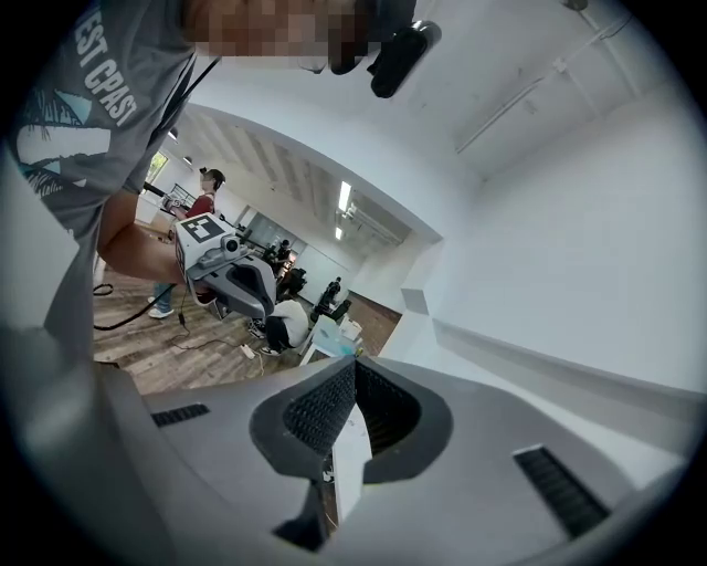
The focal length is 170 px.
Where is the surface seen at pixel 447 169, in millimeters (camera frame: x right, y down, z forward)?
(905, -1067, 1324)

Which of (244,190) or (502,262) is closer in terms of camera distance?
(502,262)

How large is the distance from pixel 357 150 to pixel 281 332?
2.26 metres

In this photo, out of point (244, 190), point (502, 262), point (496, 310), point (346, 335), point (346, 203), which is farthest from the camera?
point (244, 190)

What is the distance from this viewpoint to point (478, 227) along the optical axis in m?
1.18

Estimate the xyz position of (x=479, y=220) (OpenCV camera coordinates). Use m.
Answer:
(1.092, -0.511, 1.208)

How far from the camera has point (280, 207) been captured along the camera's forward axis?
5.03 metres

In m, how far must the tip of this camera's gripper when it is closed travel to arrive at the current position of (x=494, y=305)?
0.97

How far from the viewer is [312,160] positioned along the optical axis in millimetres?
1284

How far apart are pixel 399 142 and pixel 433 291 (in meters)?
1.36

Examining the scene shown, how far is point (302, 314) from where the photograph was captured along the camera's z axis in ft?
7.61

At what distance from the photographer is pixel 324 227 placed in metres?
5.22

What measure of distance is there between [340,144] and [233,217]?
5.61m

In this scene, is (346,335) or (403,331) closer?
(403,331)

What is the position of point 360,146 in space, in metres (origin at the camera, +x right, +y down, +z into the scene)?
(0.047, -1.113, 1.178)

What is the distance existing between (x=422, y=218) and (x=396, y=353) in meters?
1.14

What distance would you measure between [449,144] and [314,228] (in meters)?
4.51

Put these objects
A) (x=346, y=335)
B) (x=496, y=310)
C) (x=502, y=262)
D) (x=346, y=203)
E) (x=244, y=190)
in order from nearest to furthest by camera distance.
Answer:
(x=496, y=310), (x=502, y=262), (x=346, y=335), (x=346, y=203), (x=244, y=190)

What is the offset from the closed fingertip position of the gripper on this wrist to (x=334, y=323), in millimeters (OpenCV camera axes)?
(-325, 652, 2469)

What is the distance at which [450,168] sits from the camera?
52.31 inches

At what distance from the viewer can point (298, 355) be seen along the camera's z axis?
254.0 centimetres

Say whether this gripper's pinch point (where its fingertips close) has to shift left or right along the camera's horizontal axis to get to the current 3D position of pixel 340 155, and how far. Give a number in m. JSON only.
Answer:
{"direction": "left", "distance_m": 0.107}

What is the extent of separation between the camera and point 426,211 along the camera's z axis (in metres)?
1.27

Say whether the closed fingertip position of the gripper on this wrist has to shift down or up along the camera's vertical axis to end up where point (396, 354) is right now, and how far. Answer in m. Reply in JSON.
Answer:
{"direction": "down", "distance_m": 0.568}

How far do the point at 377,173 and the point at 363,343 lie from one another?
2.29 m

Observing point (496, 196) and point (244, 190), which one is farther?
point (244, 190)

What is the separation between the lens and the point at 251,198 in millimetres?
4922
